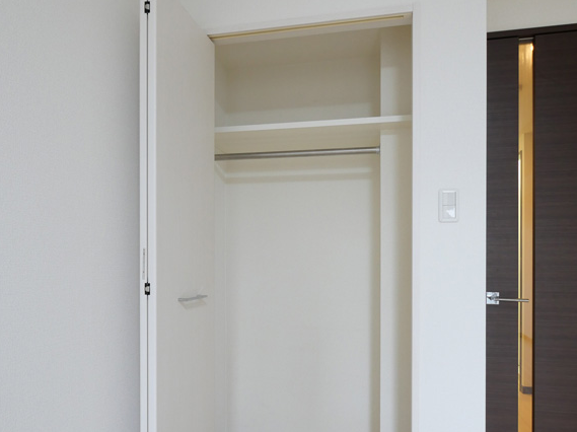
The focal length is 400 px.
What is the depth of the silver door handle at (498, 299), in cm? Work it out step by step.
Endpoints: (485, 299), (529, 299)
Actual size ≈ 17.6 cm
Size in the image = 529 - 485 = 44 px
Distance = focal length × actual size / size in the image = 400 × 17.6 / 44 = 160.0 cm
